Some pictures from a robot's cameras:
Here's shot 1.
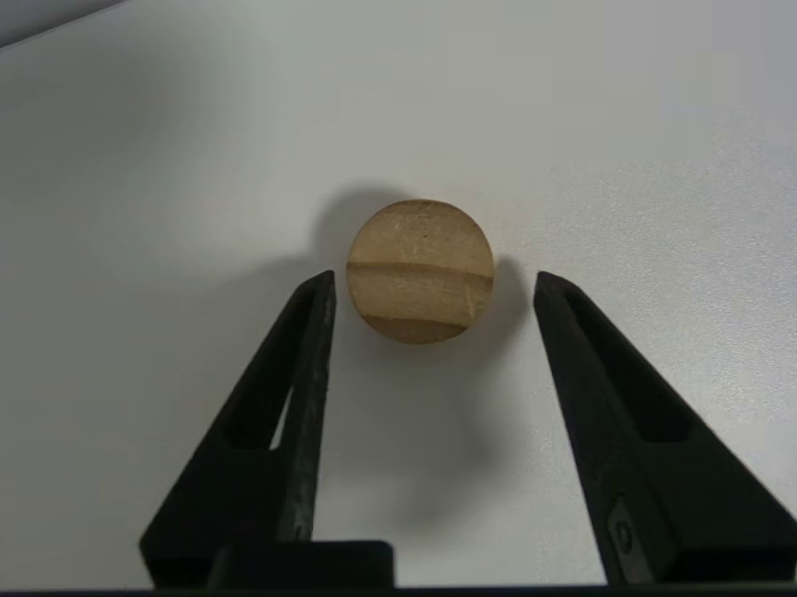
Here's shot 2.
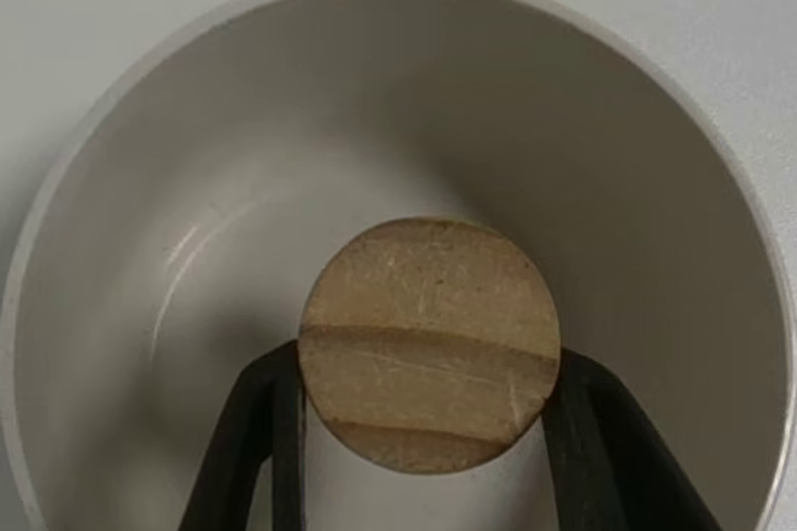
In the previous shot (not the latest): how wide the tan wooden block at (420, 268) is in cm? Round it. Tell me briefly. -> In reality, the tan wooden block at (420, 268) is 3 centimetres wide.
